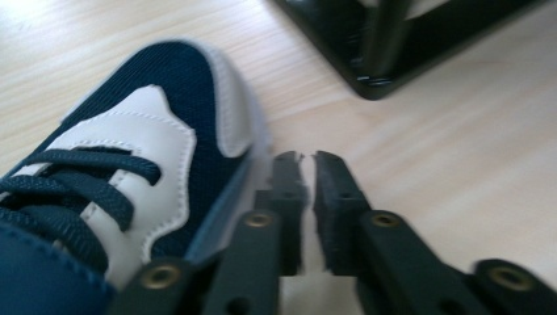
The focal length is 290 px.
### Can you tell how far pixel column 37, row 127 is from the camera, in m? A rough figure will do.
Looks like 0.16 metres.

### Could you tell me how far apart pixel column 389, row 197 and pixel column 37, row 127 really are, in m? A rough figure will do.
Roughly 0.20 metres in a straight line.

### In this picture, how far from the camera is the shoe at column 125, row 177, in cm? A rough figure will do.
I'd say 10 centimetres.

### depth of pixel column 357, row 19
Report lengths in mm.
163 millimetres or so.

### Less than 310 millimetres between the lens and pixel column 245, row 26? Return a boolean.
True

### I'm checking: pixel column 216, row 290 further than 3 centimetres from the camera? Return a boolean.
True

